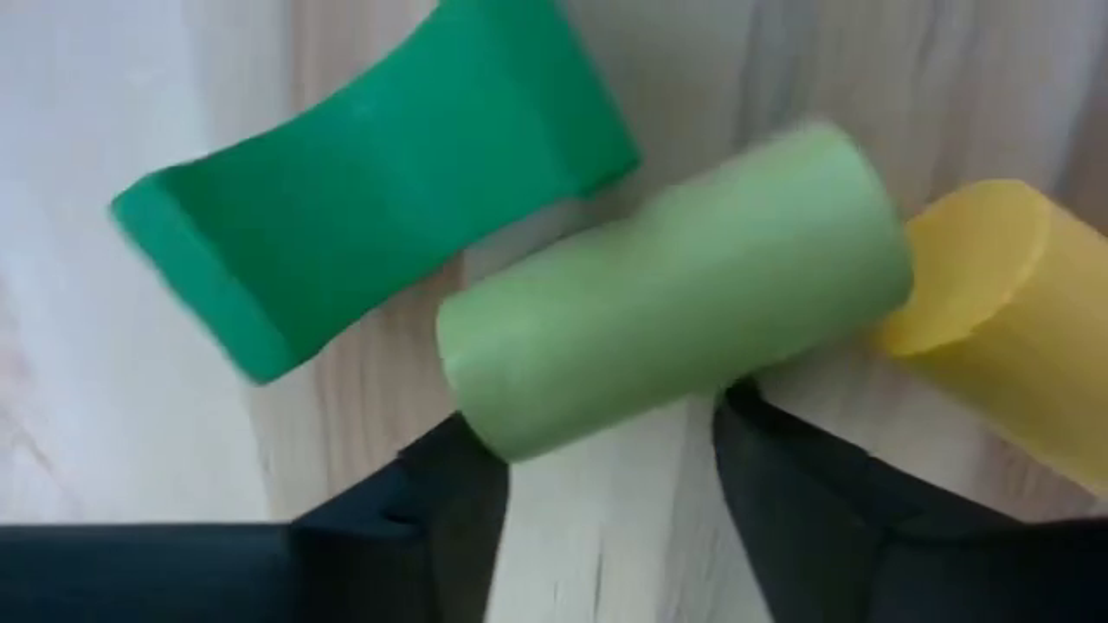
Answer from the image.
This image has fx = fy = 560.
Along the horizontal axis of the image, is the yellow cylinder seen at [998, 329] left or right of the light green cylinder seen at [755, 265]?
right
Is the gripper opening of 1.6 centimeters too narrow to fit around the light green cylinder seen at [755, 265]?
Yep.
